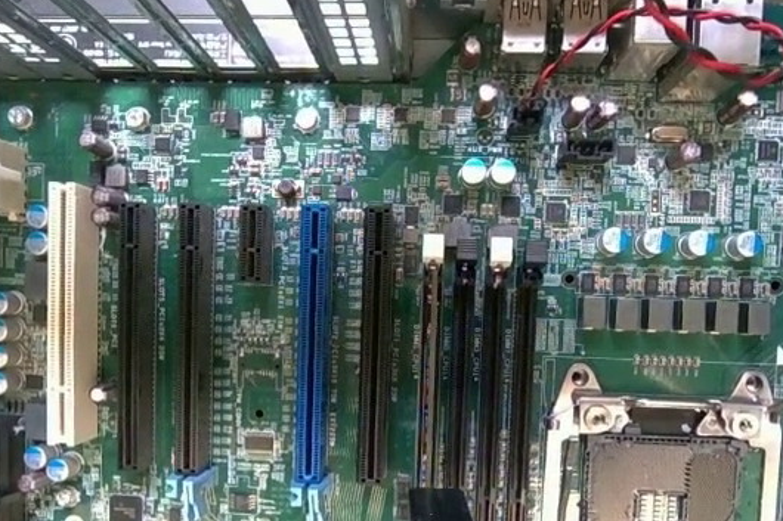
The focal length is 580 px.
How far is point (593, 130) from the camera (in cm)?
18.8
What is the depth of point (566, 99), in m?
0.189
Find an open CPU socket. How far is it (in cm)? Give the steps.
Position in the image: (659, 499)
Opposite edges: (544, 475), (777, 493)
Size in the image = sqrt((777 - 544)^2 + (493 - 475)^2) = 234 px
Real size: about 7.7 cm
Distance from the camera = focal length * real size / size in the image = 580 * 7.7 / 234 = 19.1 cm
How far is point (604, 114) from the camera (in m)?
0.178
